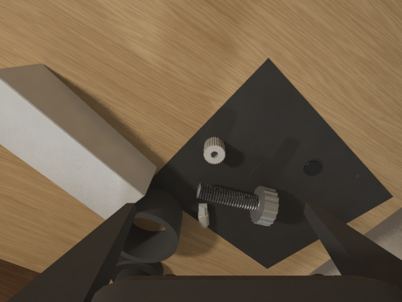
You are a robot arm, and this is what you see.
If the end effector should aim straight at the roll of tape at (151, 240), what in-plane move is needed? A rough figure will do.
Just 0.08 m to the left and 0.18 m down.
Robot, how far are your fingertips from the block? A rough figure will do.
I'd put it at 0.17 m.
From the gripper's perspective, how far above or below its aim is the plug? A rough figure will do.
Just 0.13 m down.
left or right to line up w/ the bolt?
The answer is right.
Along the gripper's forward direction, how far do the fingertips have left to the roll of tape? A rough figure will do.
0.15 m or so.
